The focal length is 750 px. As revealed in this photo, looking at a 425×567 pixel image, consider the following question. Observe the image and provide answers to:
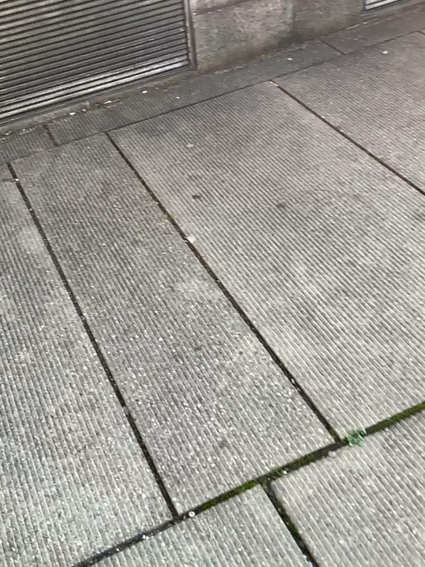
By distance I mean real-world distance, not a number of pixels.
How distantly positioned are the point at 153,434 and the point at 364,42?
2202mm

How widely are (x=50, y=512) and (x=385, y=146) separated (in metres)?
1.68

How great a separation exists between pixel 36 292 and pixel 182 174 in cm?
71

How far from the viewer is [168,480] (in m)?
1.70

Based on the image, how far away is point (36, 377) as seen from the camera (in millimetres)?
1972

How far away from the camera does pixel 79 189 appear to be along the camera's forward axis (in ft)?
8.69

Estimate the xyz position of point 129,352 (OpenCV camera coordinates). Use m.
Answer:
(-0.22, 0.18, 2.01)

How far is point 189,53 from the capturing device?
312cm

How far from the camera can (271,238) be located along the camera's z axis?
2304 millimetres

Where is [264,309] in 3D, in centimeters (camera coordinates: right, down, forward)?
(14, 7, 208)

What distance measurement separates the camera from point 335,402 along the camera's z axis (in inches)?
71.5

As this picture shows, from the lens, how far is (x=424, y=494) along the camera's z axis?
1617mm

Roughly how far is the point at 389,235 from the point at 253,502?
0.97 meters

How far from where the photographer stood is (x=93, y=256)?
2.34m

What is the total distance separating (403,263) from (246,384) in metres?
0.61

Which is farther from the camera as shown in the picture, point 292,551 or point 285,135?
point 285,135

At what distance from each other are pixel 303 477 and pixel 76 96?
194 cm

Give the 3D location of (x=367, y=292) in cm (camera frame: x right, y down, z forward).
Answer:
(42, 2, 209)

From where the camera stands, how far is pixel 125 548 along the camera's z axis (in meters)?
1.60
